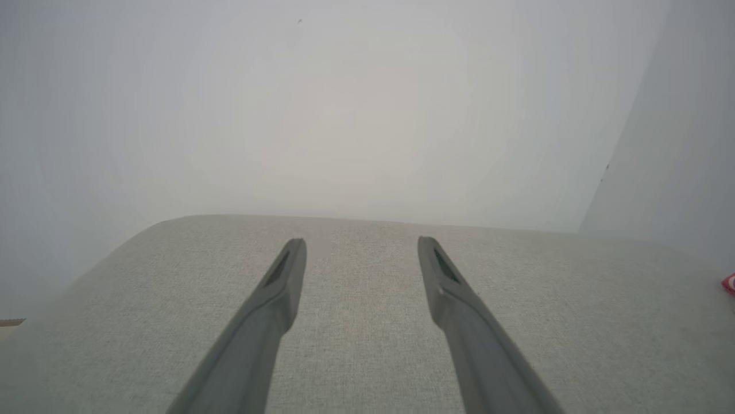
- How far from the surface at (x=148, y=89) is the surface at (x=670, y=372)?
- Roughly 90.6 cm in a straight line.
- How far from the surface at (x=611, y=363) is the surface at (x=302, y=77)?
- Roughly 64.1 cm in a straight line.
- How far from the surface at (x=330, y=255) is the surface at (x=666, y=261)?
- Roughly 59.8 cm in a straight line.
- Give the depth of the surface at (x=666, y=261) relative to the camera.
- Maybe 48.0 cm.
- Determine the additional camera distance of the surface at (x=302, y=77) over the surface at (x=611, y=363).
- The surface at (x=302, y=77) is 31.6 cm farther back.
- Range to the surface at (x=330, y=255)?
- It's roughly 40.0 cm from the lens.
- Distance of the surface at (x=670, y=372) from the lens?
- Its depth is about 26.0 cm.
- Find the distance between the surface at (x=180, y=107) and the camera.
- 58.5 cm or so.
